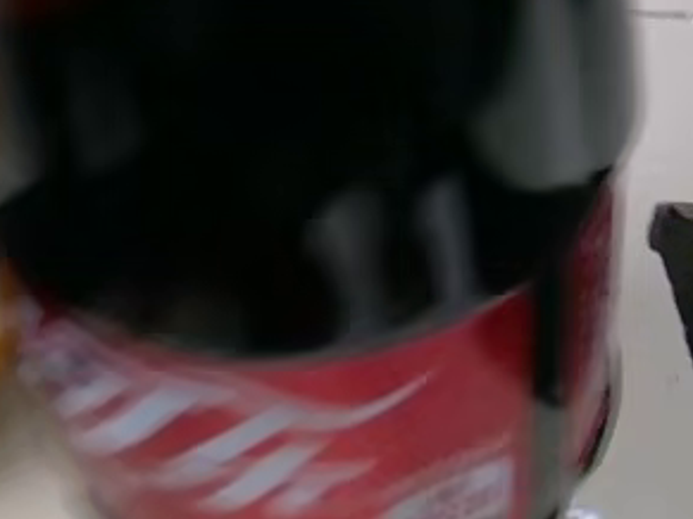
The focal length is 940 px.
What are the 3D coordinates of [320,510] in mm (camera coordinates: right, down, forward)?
(-2, 20, 78)

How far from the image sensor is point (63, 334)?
72 millimetres

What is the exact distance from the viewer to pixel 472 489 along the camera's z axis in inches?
3.29

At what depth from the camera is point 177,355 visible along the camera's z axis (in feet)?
0.23

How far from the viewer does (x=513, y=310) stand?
0.08 metres

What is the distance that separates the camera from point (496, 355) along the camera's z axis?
77 millimetres

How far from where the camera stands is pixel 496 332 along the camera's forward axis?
3.00 inches

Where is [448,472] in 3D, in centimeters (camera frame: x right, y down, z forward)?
(0.8, 1.7, 8.0)

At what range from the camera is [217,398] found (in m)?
0.07

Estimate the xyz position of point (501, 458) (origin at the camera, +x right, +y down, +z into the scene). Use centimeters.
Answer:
(1.3, 1.7, 8.4)

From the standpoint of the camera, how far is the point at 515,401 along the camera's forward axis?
8.3 centimetres

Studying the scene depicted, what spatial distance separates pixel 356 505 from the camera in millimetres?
78
